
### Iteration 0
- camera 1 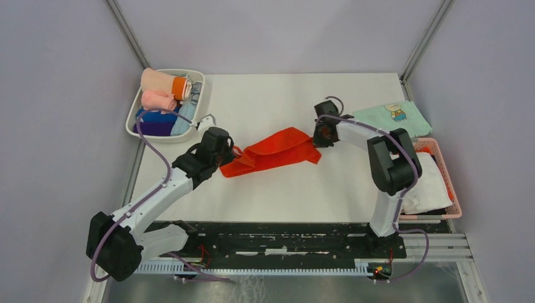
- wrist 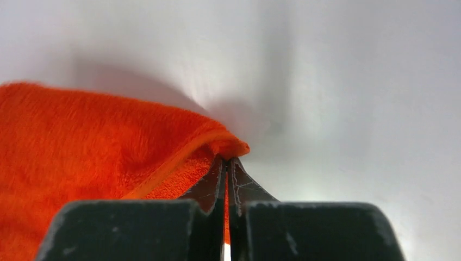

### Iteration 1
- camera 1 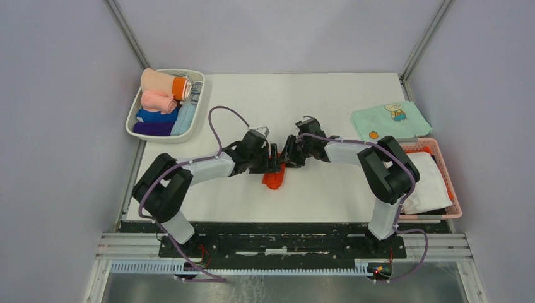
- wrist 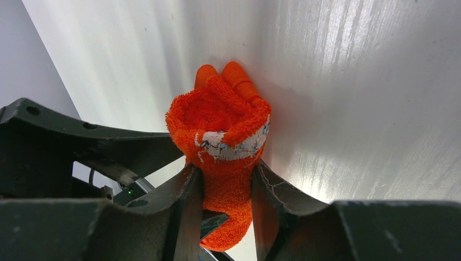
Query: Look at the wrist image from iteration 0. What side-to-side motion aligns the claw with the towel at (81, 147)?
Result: left: 9.4 cm
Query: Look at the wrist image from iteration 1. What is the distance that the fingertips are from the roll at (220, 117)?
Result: about 3.0 cm
